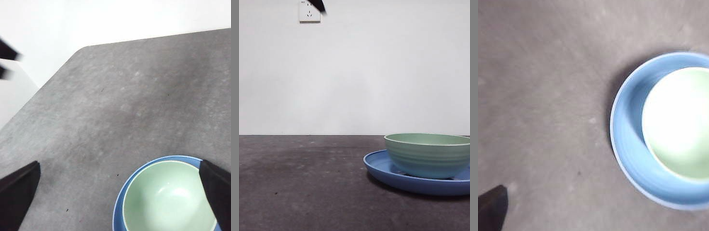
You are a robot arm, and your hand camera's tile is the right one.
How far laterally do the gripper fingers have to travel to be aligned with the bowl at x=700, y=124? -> Right by 97 millimeters.
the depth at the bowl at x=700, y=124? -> About 436 millimeters.
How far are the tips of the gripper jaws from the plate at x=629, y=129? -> About 296 millimeters.
